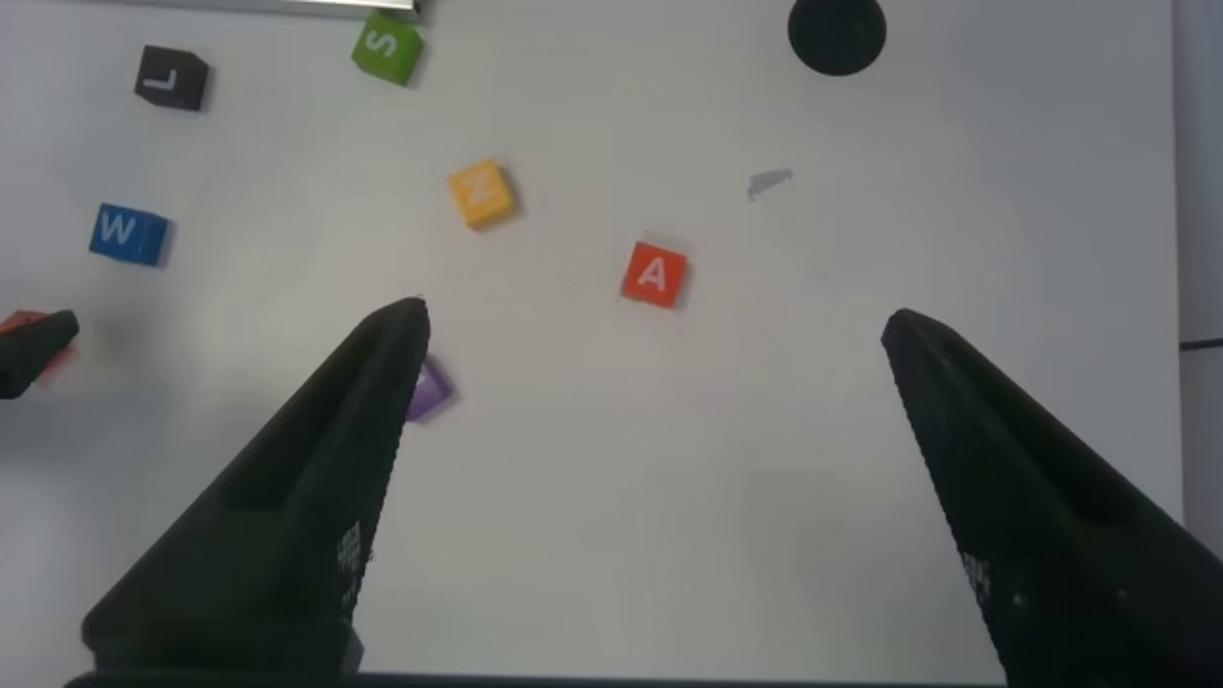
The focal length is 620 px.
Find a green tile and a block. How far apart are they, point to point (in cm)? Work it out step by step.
Green tile: pixel (388, 44), depth ≈ 35.1 cm
Block: pixel (172, 77), depth ≈ 35.2 cm
Gap across the image ≈ 12.6 cm
Depth gap = 35.2 - 35.1 = 0.1 cm
Total distance = √(gap across the image² + depth gap²) = √(12.6² + 0.1²) = 12.6 cm
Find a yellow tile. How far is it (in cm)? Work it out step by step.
Pixel: (482, 193)
Opposite edges: (470, 166), (494, 221)
Size in the image = √((494 - 470)² + (221 - 166)²) = 60 px
True size ≈ 3.3 cm
Distance = focal length × true size / size in the image = 620 × 3.3 / 60 = 34.1 cm
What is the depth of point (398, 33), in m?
0.35
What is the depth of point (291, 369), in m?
0.36
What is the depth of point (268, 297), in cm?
36.0
